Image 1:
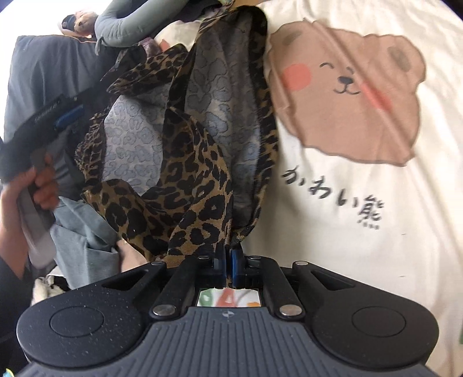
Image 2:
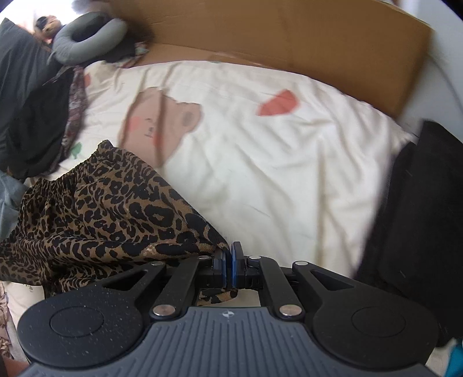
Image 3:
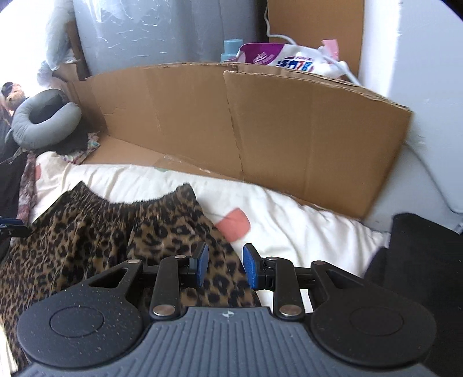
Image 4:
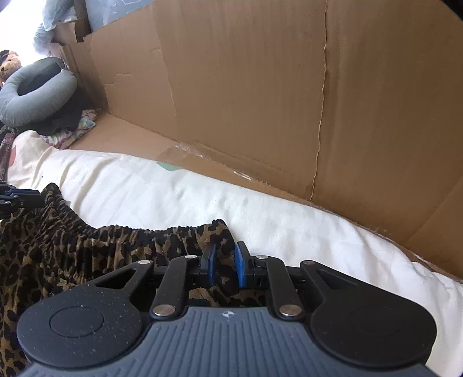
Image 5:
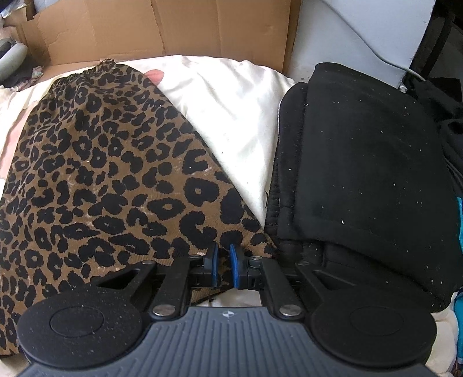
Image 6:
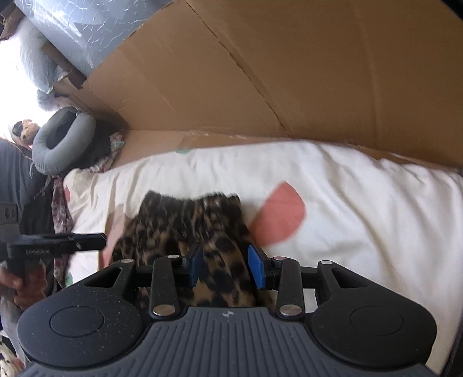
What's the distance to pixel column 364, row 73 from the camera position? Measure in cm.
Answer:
Maybe 11.8 cm.
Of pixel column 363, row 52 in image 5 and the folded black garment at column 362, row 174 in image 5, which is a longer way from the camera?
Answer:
Probably pixel column 363, row 52 in image 5.
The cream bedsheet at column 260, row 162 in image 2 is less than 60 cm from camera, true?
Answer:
yes
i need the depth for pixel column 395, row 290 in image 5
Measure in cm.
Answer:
I'd say 12.3 cm.
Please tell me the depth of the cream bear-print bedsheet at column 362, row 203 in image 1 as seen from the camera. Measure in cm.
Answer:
Roughly 13.9 cm.
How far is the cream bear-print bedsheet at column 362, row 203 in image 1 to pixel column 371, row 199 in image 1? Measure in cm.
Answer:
Straight line: 0.9 cm.
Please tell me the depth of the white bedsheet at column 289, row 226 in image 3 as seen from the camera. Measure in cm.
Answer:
The depth is 30.0 cm.
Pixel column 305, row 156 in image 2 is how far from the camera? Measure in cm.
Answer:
The depth is 25.0 cm.
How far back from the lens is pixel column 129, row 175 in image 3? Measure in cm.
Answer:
Approximately 38.5 cm.
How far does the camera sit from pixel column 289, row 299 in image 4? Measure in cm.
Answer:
6.1 cm or so.
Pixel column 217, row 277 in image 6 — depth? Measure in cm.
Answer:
Close to 17.2 cm.
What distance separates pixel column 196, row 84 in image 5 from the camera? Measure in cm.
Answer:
26.5 cm, roughly.
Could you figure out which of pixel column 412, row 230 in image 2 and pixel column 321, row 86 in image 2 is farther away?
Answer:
Farther: pixel column 321, row 86 in image 2
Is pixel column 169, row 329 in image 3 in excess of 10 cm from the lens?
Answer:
no
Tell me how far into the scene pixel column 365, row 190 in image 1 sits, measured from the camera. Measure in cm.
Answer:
Around 13.8 cm.
